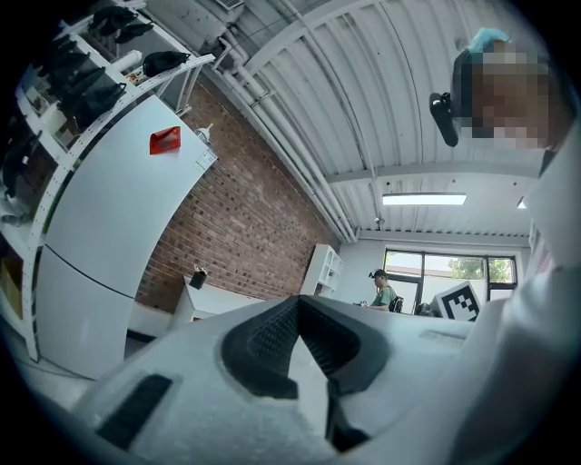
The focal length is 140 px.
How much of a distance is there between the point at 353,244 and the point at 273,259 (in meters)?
2.236

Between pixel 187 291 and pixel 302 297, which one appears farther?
pixel 187 291

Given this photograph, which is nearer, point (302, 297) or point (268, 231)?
point (302, 297)

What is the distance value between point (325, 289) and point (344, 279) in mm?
644

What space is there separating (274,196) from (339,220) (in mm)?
1402

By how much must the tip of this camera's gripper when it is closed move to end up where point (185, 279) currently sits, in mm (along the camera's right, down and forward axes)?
(-904, 379, 834)

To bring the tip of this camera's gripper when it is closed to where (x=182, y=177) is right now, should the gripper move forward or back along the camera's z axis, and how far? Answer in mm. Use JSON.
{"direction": "forward", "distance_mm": 423}

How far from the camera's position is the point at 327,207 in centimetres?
232.8

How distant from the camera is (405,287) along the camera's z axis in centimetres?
234.1

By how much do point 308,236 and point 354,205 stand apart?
3.731 feet

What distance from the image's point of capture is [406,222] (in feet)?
7.532

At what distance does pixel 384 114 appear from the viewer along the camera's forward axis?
3.499ft

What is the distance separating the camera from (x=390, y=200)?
5.290ft

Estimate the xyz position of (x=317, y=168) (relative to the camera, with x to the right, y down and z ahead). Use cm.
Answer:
(31.9, -77.2, 169.5)

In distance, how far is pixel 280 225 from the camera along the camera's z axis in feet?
6.067

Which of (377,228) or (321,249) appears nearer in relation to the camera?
(321,249)

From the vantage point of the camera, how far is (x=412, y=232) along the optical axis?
2.404 metres

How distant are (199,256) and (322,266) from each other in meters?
1.719

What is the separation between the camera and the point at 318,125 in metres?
1.509

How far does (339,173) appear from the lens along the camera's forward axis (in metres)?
2.057

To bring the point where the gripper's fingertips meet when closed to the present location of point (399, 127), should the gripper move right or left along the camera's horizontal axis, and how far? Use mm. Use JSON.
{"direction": "right", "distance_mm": 1186}

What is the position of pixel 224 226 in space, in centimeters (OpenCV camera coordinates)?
(-67.8, -1.2, 129.2)

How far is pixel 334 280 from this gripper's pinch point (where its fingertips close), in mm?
2742

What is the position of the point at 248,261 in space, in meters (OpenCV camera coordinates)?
(-0.505, 0.380, 1.503)

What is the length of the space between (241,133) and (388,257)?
11.957 ft

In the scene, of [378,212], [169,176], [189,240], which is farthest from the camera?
[378,212]

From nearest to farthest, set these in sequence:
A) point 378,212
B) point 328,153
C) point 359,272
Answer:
point 328,153 < point 378,212 < point 359,272
